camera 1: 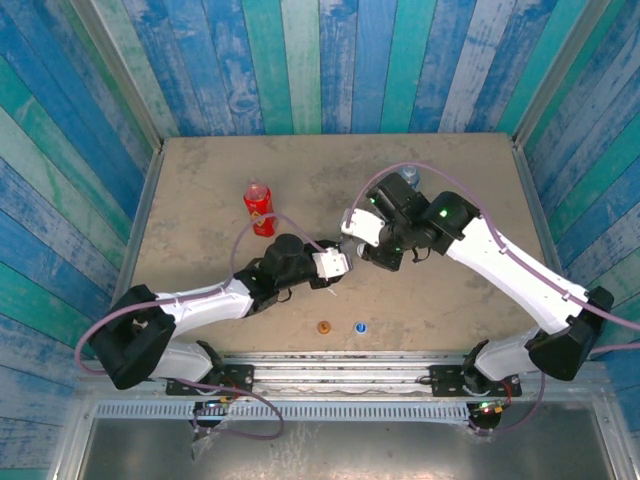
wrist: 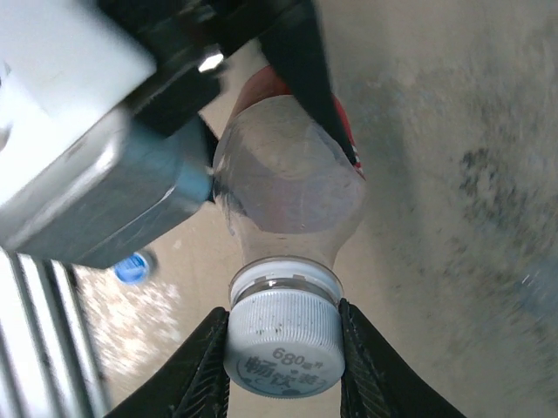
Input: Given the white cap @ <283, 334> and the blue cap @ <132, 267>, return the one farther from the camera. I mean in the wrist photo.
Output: the blue cap
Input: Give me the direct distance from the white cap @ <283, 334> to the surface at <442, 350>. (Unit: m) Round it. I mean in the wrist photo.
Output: ~0.33 meters
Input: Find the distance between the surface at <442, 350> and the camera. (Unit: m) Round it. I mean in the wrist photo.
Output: ~0.34 meters
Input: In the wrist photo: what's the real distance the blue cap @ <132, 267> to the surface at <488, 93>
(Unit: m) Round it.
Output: ~0.38 meters
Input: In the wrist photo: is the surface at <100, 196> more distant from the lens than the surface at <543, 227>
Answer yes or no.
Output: no
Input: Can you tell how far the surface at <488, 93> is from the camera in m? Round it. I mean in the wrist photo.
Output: ~0.34 meters
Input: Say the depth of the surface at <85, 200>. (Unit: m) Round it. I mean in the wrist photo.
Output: ~0.06 meters
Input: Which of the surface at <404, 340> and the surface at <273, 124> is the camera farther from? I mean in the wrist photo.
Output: the surface at <404, 340>
